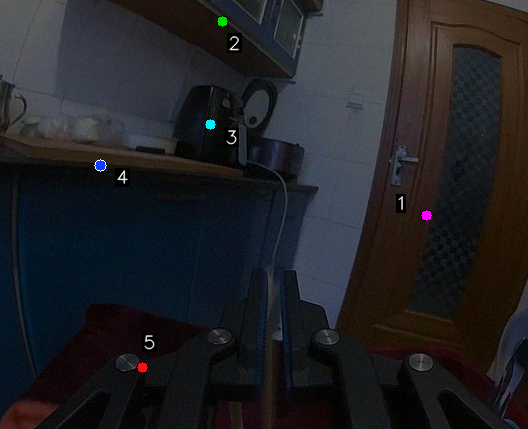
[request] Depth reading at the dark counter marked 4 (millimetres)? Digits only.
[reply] 428
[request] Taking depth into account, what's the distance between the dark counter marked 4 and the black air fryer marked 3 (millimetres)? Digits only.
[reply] 591
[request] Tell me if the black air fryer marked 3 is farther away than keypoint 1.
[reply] No.
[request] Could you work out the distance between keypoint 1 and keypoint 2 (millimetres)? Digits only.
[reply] 1129
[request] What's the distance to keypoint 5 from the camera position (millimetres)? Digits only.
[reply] 68
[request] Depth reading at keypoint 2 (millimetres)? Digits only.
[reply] 885
